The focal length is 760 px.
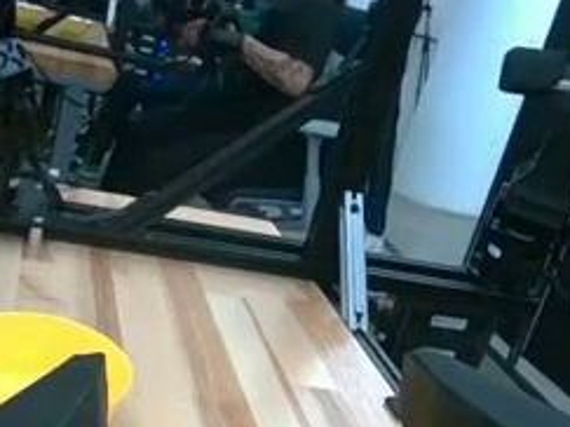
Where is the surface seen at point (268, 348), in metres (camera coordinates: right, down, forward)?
(-0.016, 0.119, 0.668)

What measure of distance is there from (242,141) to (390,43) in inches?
6.99

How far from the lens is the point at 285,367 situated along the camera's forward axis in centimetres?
64.2

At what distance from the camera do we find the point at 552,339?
2.931 meters

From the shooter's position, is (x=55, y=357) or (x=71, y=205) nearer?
(x=55, y=357)

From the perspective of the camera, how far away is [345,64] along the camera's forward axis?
809mm

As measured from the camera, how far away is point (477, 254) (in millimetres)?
970

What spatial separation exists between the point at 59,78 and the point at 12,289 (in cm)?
147.3

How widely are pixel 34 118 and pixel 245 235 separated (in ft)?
0.936

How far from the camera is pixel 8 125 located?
27.68 inches

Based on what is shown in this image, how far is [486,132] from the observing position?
3.802m

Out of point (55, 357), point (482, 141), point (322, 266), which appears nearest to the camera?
point (55, 357)

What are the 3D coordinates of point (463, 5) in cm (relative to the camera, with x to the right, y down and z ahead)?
(84.2, -99.6, 385.0)

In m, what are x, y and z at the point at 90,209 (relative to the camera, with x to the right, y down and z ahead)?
(-0.214, -0.004, 0.814)

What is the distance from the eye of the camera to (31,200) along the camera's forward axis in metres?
0.764

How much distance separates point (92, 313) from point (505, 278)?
0.514m

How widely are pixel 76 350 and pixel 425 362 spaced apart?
43.7cm

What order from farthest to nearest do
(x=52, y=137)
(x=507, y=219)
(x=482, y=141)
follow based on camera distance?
(x=482, y=141)
(x=507, y=219)
(x=52, y=137)

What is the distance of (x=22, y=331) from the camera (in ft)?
1.624

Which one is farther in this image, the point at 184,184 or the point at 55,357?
the point at 184,184

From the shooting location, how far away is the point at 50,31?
2.196 metres

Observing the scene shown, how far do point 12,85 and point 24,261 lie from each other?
164 mm

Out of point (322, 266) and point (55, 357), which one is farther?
point (322, 266)
